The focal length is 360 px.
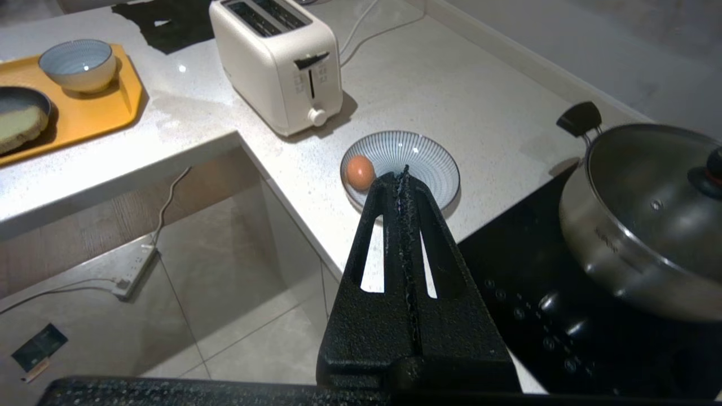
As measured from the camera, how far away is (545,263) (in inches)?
19.17

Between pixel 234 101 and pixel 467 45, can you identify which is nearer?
pixel 234 101

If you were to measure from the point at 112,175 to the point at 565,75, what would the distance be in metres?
0.833

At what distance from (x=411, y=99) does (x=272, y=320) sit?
0.925 metres

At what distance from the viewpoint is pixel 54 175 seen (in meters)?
0.551

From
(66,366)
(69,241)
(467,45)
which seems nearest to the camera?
(467,45)

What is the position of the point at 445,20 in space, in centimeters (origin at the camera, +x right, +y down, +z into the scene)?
(20.0, -45.2, 89.1)

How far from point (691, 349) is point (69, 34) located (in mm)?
1225

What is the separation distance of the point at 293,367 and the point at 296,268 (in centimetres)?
46.2

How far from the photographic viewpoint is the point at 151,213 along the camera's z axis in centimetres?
151.1

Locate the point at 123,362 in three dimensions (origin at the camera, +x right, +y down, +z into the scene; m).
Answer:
(-0.774, 0.511, 1.157)

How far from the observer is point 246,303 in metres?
1.305

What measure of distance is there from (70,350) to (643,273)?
1.533 meters

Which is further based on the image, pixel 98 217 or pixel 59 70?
pixel 98 217

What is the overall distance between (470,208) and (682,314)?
0.270 m

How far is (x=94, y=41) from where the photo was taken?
67.3 cm

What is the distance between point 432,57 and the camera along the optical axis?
80.8 centimetres

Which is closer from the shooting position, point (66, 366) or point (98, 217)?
point (66, 366)

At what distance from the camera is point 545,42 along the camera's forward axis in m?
0.732

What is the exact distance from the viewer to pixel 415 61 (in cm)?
79.5

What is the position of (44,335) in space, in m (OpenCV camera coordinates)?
(-1.063, 0.436, 1.193)

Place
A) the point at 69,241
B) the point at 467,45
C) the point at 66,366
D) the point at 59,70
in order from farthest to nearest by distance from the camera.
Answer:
the point at 69,241
the point at 66,366
the point at 467,45
the point at 59,70

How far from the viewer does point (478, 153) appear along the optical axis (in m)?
0.625
